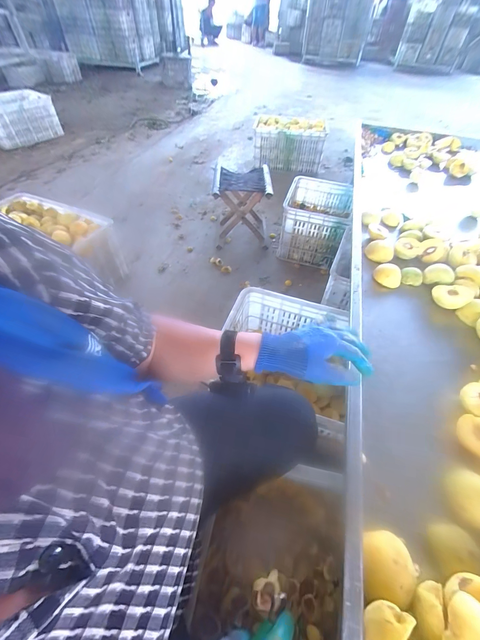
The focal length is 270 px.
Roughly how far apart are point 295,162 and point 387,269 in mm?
1768

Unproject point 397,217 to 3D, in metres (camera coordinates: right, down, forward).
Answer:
(0.499, -0.326, 0.855)

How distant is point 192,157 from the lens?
2407 millimetres

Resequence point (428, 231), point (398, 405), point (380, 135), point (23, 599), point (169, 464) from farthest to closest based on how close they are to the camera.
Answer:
point (380, 135) → point (428, 231) → point (398, 405) → point (169, 464) → point (23, 599)

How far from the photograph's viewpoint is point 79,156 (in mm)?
2262

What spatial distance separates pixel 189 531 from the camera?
0.840 feet

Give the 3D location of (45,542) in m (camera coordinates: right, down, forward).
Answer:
(-0.116, 0.132, 0.164)

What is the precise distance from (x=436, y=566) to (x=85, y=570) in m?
0.398

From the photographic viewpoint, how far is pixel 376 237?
797mm

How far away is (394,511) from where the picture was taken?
0.379 metres

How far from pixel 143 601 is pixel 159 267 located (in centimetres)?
129.6

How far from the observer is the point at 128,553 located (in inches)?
7.83

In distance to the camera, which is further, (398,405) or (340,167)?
(340,167)

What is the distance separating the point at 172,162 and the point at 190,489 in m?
2.488

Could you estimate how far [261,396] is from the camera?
48.6 centimetres

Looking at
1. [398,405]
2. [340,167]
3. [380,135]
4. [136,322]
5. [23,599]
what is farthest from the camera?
[340,167]

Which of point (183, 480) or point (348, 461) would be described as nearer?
point (183, 480)

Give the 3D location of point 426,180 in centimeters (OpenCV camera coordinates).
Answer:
(81.7, -61.3, 117.7)

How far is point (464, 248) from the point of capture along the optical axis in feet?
2.423

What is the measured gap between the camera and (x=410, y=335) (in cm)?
60.1

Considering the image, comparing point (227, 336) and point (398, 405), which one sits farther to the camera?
point (398, 405)

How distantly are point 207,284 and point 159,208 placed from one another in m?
0.805

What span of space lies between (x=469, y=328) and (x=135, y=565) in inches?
29.66
